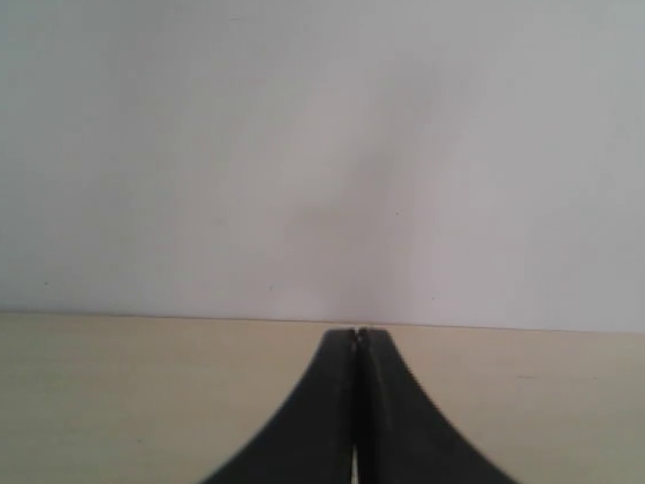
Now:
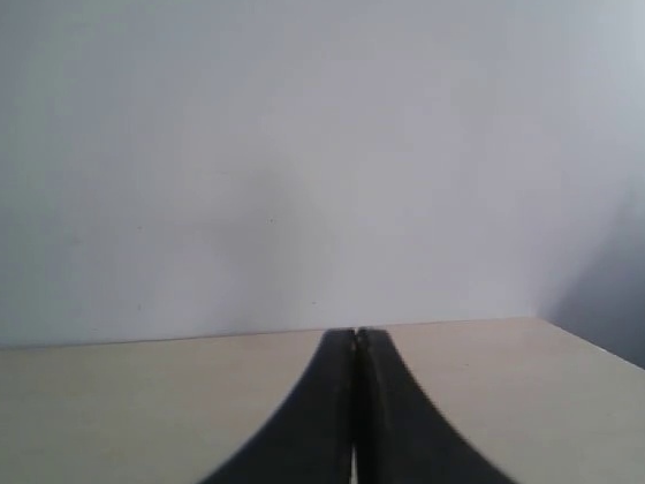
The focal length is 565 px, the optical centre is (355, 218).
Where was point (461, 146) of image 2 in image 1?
[600, 145]
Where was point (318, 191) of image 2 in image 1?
[444, 186]
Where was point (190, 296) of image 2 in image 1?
[314, 282]
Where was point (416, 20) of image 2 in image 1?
[560, 9]
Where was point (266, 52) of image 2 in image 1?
[402, 44]
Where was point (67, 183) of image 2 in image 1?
[213, 168]
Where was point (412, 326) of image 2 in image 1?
[533, 332]
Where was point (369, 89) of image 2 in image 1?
[504, 82]
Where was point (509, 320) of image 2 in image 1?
[641, 336]
